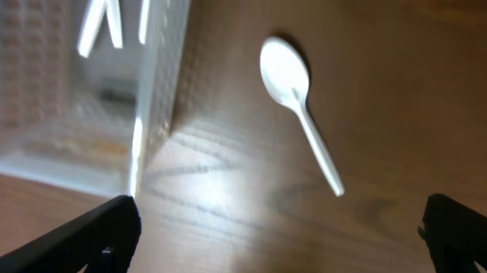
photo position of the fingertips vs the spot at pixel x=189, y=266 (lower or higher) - Higher.
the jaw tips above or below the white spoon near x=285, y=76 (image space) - Below.
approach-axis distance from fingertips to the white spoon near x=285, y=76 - 0.195 meters.
